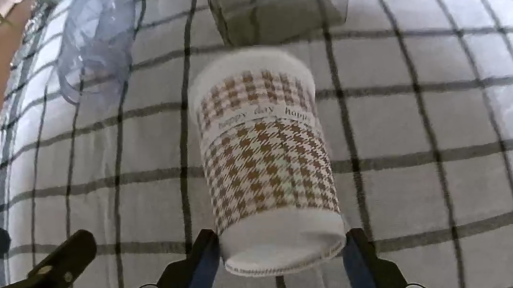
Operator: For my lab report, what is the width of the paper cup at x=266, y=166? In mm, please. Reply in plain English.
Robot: The paper cup at x=266, y=166 is roughly 53 mm across.
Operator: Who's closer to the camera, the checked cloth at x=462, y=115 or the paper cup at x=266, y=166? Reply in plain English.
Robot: Between the paper cup at x=266, y=166 and the checked cloth at x=462, y=115, the nearer to the camera turns out to be the paper cup.
